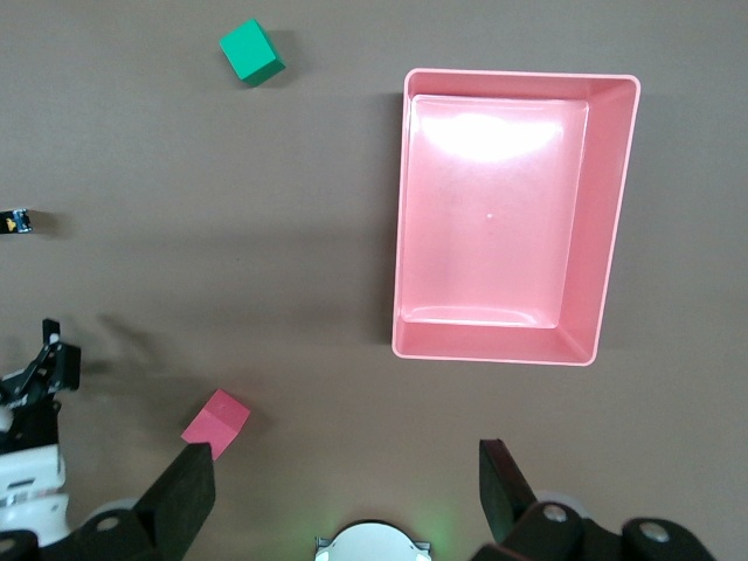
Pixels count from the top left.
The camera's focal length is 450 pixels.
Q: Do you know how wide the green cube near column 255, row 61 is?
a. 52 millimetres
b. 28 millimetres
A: a.
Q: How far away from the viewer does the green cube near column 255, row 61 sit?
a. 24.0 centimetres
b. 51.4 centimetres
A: b.
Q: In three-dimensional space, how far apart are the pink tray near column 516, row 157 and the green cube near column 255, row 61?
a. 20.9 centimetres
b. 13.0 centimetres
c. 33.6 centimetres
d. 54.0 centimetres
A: c.
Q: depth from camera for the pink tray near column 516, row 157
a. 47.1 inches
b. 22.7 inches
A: b.
